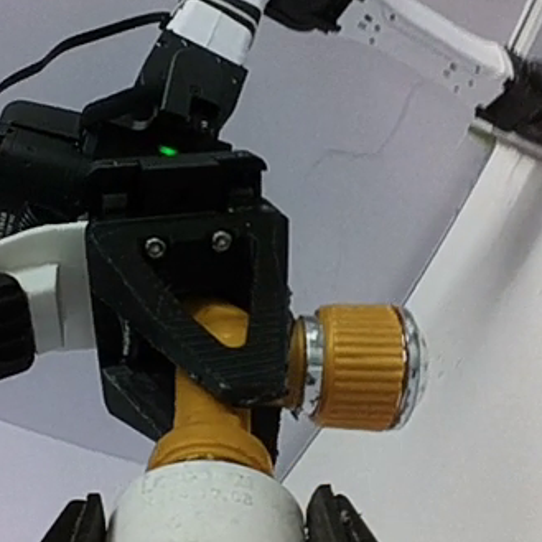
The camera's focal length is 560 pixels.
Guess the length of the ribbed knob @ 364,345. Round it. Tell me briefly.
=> 3 centimetres end to end.
